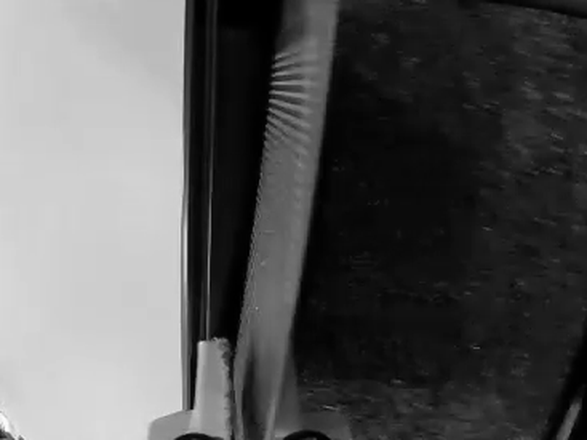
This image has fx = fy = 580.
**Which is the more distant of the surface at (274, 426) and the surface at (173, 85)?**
the surface at (173, 85)

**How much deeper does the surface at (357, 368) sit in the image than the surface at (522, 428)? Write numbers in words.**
three centimetres

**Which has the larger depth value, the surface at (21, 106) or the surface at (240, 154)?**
the surface at (21, 106)

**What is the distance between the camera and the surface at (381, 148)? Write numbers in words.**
fifteen centimetres

